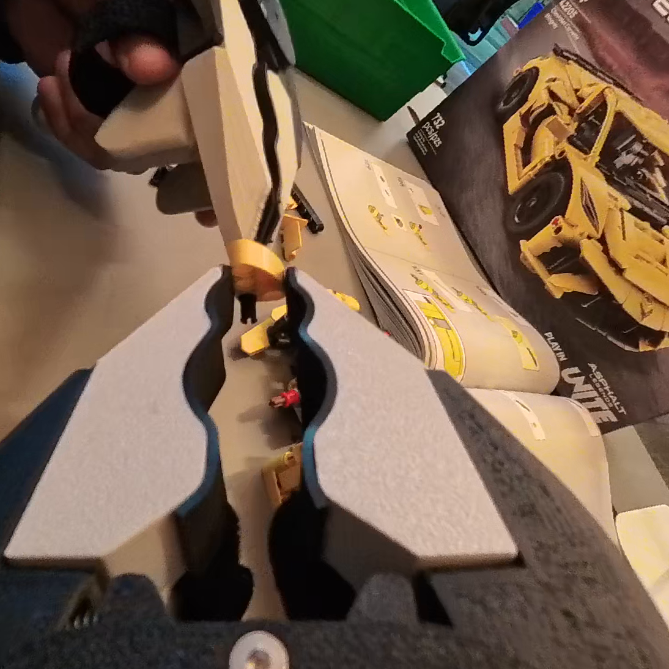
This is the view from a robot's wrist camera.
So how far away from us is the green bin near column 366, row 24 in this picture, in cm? I'd estimate 46.7 centimeters.
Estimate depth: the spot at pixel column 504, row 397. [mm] About 364 millimeters from the camera.
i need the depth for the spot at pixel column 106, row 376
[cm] It's about 8.8 centimeters away.
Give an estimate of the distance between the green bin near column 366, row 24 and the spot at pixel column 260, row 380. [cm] Roughly 38.8 centimeters in a straight line.
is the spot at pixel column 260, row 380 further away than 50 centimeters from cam Nope.
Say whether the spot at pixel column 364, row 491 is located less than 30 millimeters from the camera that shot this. Nope.
